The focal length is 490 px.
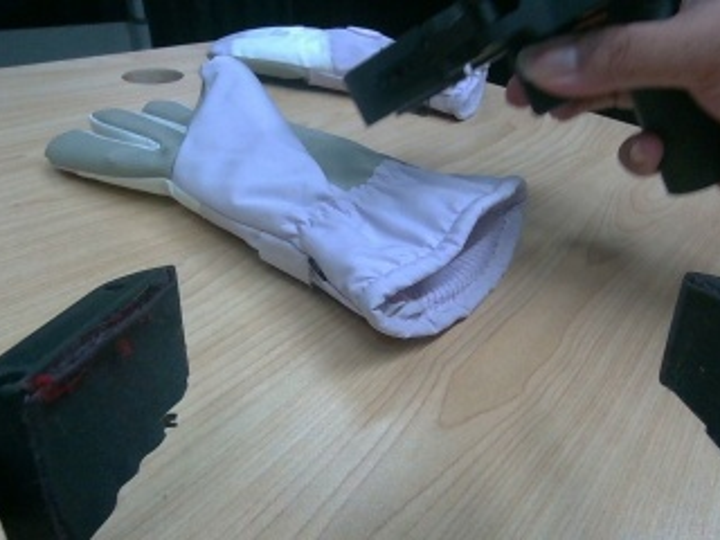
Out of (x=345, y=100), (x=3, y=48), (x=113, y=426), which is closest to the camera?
(x=113, y=426)

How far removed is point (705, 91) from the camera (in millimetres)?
155

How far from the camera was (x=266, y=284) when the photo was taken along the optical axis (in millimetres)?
207

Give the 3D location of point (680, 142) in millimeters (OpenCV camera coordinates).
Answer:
(122, -48, 180)

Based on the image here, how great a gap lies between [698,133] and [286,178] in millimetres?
160

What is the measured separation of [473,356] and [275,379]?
0.237 ft

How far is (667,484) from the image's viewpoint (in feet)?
0.464

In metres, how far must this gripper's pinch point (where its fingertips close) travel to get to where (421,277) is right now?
0.058

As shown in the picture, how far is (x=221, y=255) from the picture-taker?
0.728 feet

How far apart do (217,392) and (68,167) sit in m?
0.178

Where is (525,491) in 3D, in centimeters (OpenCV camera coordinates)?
(4.8, 6.4, 13.8)

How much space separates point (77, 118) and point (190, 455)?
29.4 cm

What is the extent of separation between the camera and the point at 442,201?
0.198 meters

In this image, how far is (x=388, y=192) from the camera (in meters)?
0.210

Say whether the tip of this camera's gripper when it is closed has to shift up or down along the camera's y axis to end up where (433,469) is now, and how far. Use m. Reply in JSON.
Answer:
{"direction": "down", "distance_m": 0.051}

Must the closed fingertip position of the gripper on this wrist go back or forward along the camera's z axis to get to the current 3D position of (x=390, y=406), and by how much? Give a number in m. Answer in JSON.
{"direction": "forward", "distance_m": 0.047}

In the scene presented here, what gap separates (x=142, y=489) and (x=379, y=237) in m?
0.112

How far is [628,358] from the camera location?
7.24 inches

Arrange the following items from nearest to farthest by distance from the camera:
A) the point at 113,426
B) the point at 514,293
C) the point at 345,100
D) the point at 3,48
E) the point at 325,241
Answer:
the point at 113,426 < the point at 325,241 < the point at 514,293 < the point at 345,100 < the point at 3,48

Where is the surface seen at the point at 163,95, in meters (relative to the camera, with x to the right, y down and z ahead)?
(-0.156, -0.138, 0.391)

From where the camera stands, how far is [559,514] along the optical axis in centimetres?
13.3

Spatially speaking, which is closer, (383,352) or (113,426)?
(113,426)

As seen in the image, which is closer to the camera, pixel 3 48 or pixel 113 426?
pixel 113 426

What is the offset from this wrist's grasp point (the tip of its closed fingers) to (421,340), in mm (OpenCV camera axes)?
(10, 19, 73)

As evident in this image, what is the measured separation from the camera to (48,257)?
0.212 m

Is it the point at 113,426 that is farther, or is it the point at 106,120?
the point at 106,120

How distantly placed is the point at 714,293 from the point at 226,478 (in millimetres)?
124
